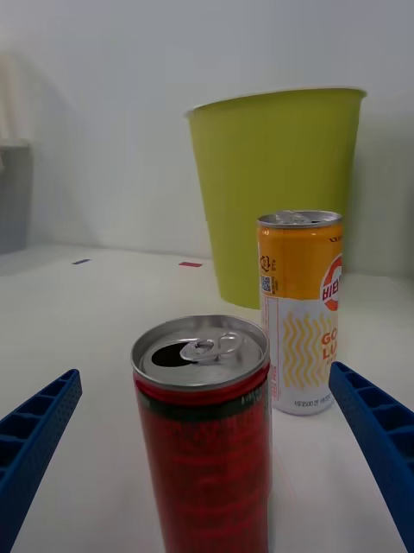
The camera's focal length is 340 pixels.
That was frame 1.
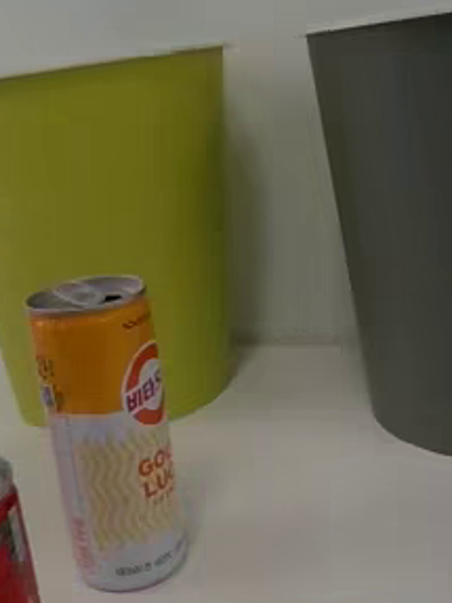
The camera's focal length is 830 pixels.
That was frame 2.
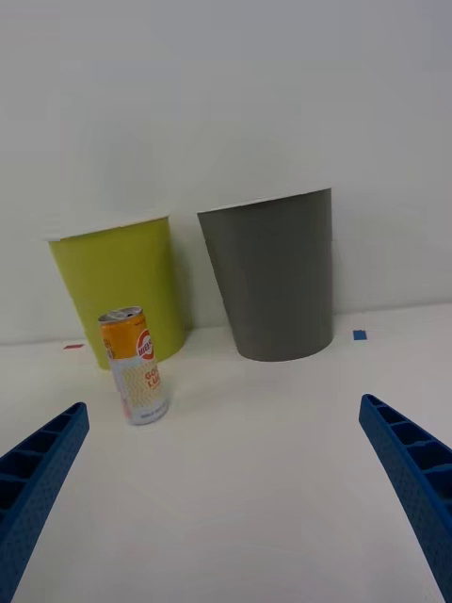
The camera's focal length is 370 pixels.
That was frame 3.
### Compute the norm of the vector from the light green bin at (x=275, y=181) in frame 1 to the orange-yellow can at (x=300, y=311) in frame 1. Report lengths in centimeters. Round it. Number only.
18

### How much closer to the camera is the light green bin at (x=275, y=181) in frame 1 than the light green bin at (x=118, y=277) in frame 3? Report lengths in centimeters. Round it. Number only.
21

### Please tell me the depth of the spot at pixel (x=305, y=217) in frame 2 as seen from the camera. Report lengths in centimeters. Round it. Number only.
63

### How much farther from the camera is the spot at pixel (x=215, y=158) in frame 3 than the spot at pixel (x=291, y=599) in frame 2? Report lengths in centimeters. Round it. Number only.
29

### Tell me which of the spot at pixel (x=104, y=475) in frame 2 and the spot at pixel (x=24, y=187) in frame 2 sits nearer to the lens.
spot at pixel (x=104, y=475) in frame 2

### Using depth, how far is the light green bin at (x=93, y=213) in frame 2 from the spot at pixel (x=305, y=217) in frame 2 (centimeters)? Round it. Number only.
20

